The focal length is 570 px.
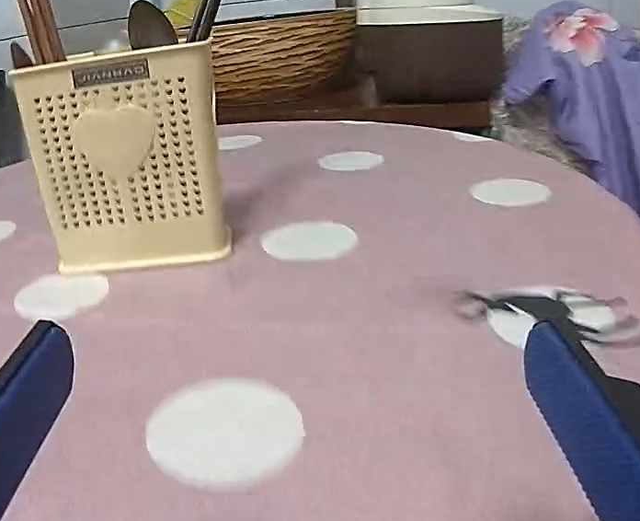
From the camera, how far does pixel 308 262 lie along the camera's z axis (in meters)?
0.389

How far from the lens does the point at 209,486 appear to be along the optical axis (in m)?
0.214

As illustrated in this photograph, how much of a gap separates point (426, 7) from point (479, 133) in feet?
0.704

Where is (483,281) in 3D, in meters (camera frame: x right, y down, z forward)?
(0.101, 0.015, 0.343)

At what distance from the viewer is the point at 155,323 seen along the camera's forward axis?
33.0cm

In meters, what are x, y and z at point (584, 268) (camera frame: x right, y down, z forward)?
(0.171, 0.010, 0.340)

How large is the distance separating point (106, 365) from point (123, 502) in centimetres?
10.2

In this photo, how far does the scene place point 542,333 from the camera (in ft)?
0.355

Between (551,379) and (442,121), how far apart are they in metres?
0.769

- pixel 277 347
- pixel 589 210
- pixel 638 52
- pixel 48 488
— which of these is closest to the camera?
pixel 48 488

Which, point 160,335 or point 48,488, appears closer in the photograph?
point 48,488

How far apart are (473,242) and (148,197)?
0.230 metres

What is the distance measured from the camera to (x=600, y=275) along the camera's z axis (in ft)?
1.080

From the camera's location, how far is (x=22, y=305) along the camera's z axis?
0.353 metres

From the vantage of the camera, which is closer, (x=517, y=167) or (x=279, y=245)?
(x=279, y=245)

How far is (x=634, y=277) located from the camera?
0.321m

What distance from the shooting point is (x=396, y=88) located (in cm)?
82.4

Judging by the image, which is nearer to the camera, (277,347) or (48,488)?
(48,488)

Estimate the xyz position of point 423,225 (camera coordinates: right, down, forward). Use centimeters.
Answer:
(8.0, -2.6, 43.1)

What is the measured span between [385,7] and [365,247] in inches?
19.87

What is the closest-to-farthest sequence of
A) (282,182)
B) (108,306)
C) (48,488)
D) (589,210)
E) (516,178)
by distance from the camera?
(48,488) → (108,306) → (589,210) → (516,178) → (282,182)

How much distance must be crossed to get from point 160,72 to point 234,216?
0.550 ft

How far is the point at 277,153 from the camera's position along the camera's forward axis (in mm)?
647
